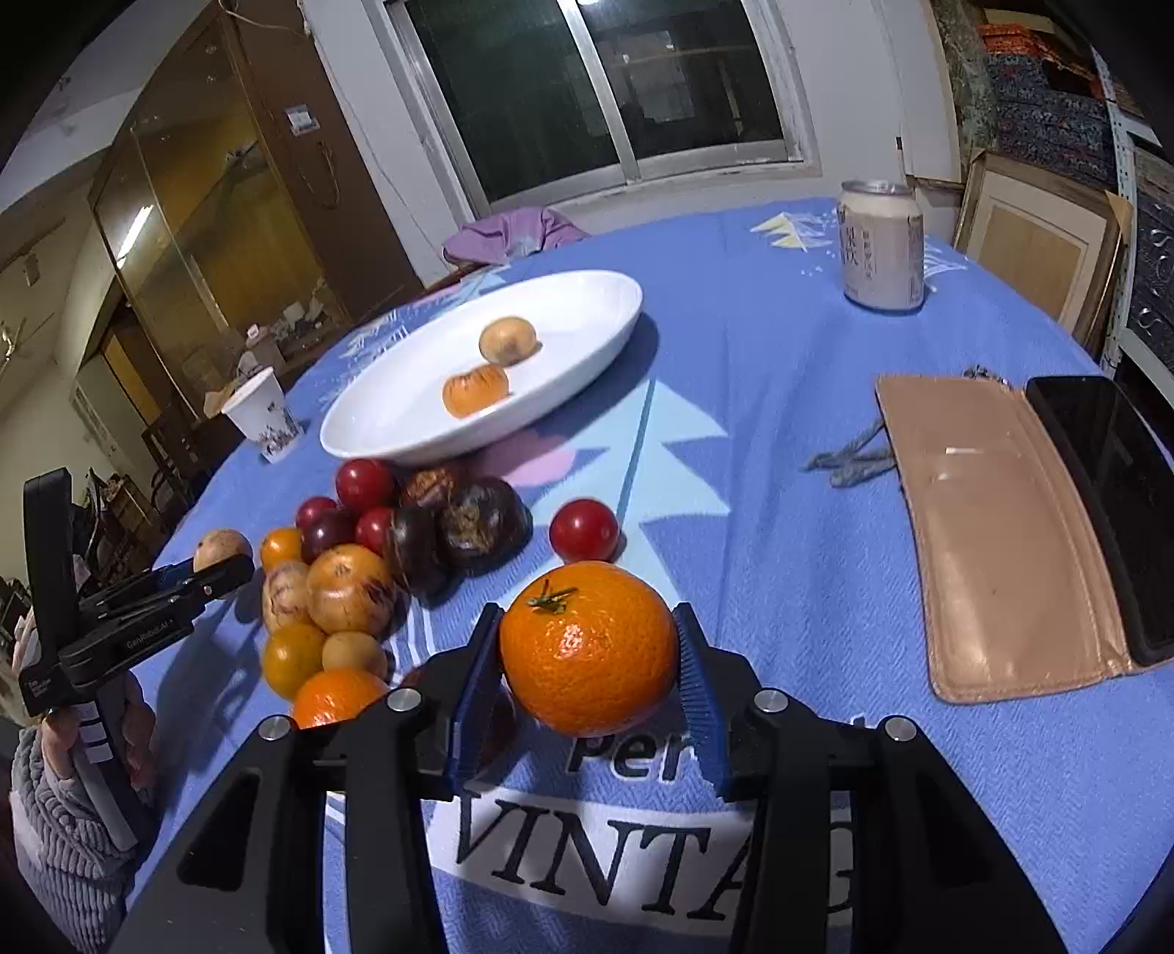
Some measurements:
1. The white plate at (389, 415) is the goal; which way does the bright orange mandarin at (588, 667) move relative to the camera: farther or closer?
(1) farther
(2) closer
1
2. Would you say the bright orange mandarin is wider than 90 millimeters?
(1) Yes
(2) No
2
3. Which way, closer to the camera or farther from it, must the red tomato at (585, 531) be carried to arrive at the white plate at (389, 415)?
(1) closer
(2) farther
2
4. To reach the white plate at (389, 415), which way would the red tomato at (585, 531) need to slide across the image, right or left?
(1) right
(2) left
2
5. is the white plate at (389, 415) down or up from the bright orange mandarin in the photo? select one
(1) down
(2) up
2
